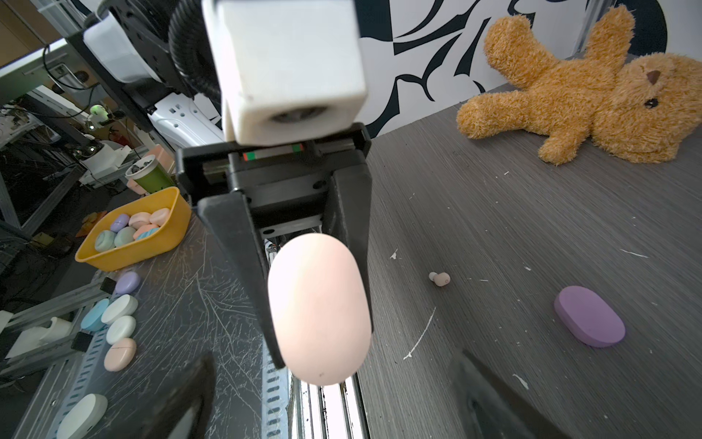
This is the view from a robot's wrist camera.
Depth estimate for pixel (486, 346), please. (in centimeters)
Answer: 29.4
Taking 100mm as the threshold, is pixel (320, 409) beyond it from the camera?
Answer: yes
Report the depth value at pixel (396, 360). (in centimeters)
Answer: 31.5
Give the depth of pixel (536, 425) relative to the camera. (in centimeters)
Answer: 5.9
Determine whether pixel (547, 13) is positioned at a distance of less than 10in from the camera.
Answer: no
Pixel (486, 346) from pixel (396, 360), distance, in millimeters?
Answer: 108
